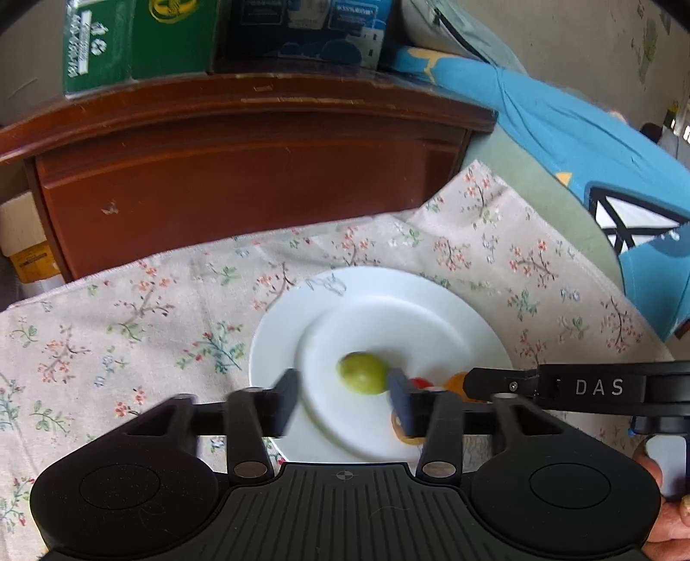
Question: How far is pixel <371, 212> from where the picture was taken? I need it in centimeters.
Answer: 35 centimeters.

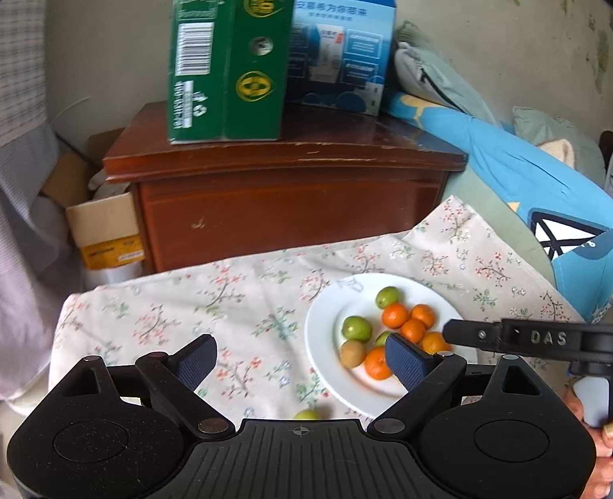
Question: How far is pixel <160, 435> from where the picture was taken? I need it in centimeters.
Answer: 5 centimeters.

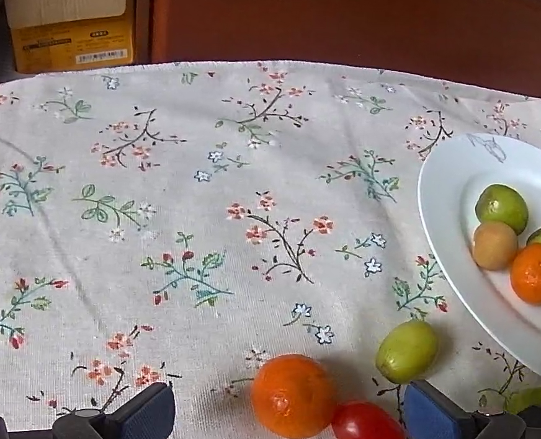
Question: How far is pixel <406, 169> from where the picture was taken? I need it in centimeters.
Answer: 29 centimeters.

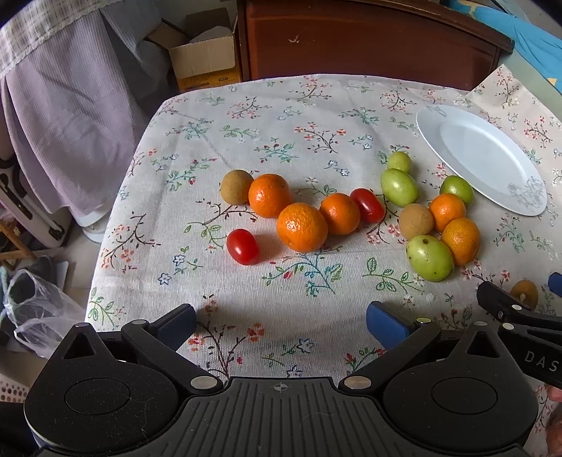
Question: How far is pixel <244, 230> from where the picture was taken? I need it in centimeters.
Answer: 17 centimeters.

